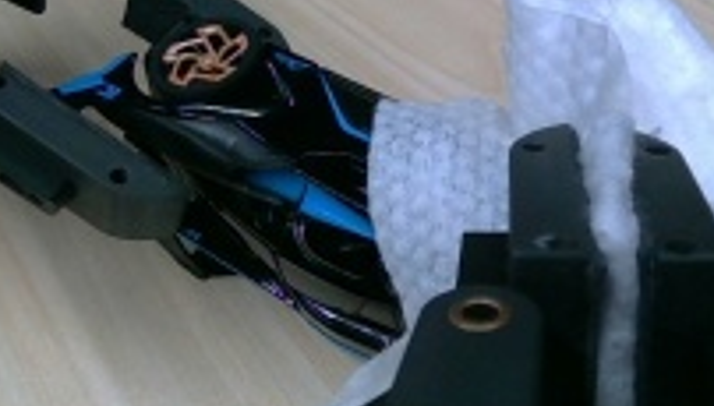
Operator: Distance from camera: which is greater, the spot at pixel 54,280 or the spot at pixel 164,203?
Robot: spot at pixel 54,280
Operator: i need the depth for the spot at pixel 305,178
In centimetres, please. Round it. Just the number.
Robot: 15
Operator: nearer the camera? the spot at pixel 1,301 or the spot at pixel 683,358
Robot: spot at pixel 683,358
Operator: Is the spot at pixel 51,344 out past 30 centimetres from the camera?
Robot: nope
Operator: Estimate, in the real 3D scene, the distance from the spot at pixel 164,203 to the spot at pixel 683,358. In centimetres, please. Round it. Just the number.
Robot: 10
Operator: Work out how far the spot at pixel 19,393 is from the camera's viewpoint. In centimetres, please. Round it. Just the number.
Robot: 20
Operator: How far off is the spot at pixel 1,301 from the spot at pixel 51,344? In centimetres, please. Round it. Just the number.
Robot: 2
